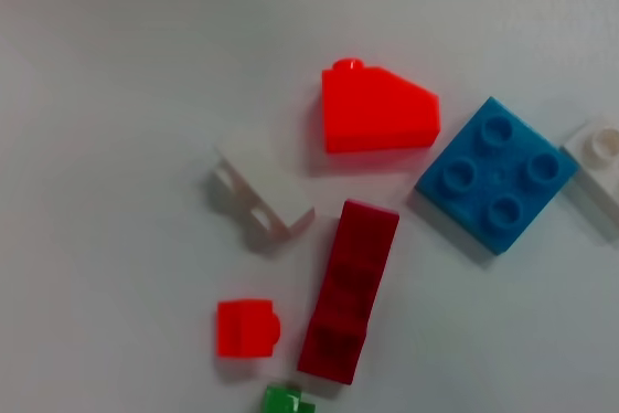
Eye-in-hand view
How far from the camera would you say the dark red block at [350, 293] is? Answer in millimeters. 185 mm
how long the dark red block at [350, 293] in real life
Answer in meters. 0.05 m
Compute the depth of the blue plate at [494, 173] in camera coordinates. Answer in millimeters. 186 mm
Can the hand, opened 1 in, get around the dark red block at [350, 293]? yes
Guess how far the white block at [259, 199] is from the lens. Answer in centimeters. 18 cm
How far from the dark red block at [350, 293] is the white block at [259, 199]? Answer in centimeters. 4 cm
